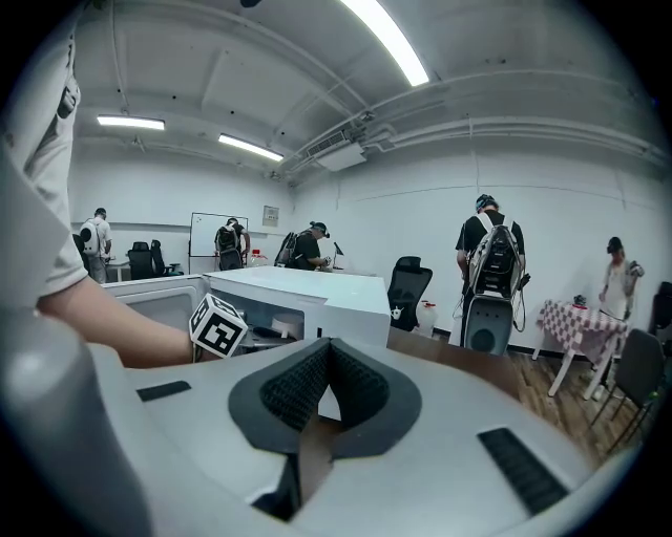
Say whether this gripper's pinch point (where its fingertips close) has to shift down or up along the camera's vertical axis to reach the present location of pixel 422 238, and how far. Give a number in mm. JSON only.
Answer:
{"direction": "up", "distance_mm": 445}

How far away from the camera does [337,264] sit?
2.961 m

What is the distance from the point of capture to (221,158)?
2.598 meters

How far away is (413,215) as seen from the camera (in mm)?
2233

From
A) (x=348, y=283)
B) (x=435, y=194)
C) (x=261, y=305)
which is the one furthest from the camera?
(x=435, y=194)

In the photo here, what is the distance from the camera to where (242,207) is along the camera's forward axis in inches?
134.46

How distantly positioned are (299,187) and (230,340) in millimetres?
4694

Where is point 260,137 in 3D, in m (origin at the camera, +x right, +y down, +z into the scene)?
(-1.473, -2.542, 2.494)

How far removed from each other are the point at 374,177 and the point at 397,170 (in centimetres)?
45.7

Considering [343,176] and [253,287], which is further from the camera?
[343,176]

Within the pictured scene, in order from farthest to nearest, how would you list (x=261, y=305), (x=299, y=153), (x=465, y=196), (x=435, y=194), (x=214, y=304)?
(x=299, y=153)
(x=435, y=194)
(x=465, y=196)
(x=261, y=305)
(x=214, y=304)

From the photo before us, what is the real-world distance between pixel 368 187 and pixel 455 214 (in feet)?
5.236

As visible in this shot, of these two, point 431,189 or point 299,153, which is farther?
point 299,153

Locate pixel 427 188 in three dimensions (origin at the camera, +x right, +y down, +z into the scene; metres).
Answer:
(1.394, -1.156, 2.049)

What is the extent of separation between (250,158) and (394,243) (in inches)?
143.97

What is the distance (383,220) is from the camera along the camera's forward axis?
8.464 feet

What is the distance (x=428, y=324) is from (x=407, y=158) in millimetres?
2558

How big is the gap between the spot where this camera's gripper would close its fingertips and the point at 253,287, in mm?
243

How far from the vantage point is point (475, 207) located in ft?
5.310

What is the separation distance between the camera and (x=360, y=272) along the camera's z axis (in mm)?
2843

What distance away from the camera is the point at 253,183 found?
3508 millimetres

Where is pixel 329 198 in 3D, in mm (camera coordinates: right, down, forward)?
(-129, -1505, 3432)

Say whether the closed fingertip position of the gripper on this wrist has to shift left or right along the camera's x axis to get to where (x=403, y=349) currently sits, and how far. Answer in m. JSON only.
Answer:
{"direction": "right", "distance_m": 0.254}

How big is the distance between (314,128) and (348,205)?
1616 mm

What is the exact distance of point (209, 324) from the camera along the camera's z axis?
18.9 cm

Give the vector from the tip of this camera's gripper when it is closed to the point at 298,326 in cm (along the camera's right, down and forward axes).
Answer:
(-7.6, 8.9, 24.1)

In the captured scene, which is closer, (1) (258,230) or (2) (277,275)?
(2) (277,275)
